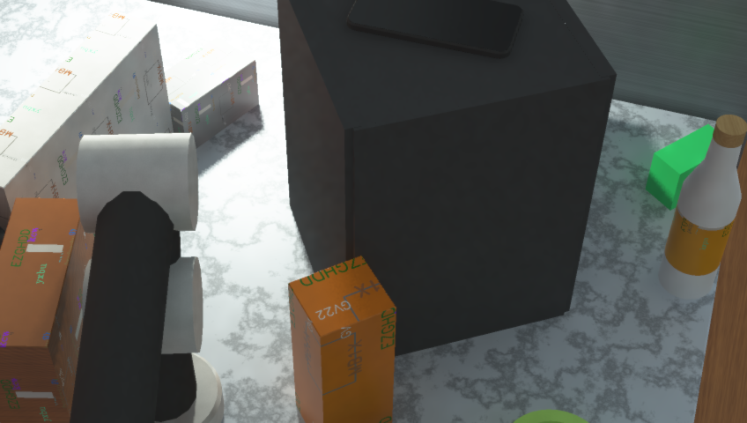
Q: distance from camera to the bottle near x=705, y=215? (in feet) Digits only.
A: 4.0
Q: distance from camera to the spot at pixel x=477, y=288? (in feet) Digits only.
A: 4.0
Q: distance from camera to the spot at pixel x=290, y=371? (in feet) Digits only.
A: 4.1
